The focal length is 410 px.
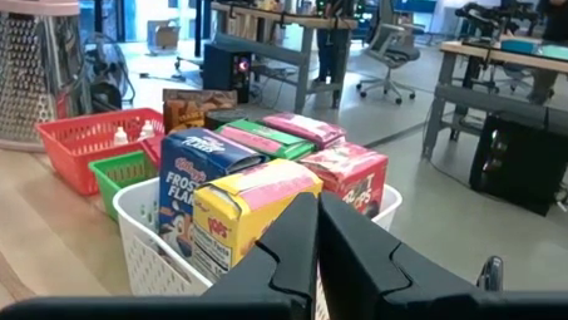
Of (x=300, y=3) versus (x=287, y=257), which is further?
(x=300, y=3)

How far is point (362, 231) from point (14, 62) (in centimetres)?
57.9

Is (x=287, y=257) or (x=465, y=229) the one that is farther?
(x=465, y=229)

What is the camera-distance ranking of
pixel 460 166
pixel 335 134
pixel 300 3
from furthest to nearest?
pixel 300 3 > pixel 460 166 > pixel 335 134

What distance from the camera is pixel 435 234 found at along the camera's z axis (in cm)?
158.2

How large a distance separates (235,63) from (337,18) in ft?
3.020

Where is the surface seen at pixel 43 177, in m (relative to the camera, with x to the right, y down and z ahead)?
(-0.283, 0.021, 0.479)

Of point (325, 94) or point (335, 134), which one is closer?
point (335, 134)

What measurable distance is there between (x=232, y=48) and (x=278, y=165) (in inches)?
123.50

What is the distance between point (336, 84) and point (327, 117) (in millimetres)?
334

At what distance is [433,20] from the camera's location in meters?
3.811

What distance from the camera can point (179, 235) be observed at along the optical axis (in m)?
0.297

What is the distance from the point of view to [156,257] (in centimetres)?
25.8

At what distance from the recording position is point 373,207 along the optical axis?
31.5cm

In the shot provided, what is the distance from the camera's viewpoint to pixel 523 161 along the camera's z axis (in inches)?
72.05

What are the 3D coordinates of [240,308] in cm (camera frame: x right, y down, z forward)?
(-0.4, 1.3, 3.6)

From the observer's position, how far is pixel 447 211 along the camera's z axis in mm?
1765

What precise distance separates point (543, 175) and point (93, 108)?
1.850 meters

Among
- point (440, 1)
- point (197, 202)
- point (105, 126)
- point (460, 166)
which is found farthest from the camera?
point (440, 1)

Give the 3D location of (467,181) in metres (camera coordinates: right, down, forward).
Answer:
(0.948, 0.109, 2.093)

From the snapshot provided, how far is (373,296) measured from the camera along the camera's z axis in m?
0.062

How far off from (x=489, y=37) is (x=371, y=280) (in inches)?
78.01

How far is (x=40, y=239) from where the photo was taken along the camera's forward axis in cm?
37.4
